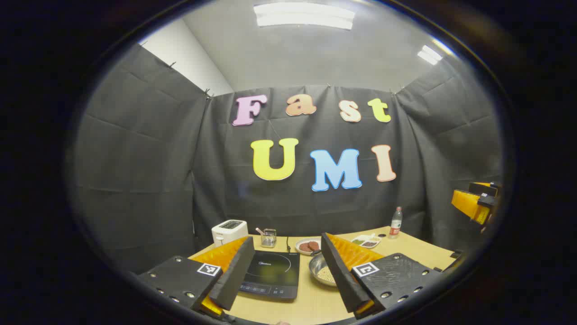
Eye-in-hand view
nearer of the black induction cooktop and the spot at pixel x=170, y=155 = the black induction cooktop
the bottle depth value = 611 mm
closest between the white toaster and the spot at pixel x=285, y=60 = the white toaster
